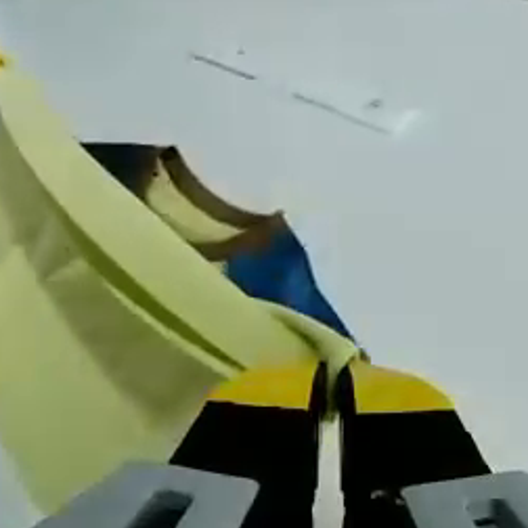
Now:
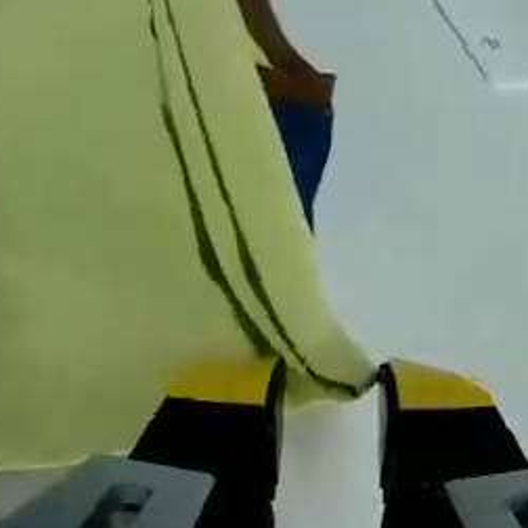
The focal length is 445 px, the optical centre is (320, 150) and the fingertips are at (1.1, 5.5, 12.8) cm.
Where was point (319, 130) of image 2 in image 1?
[295, 256]
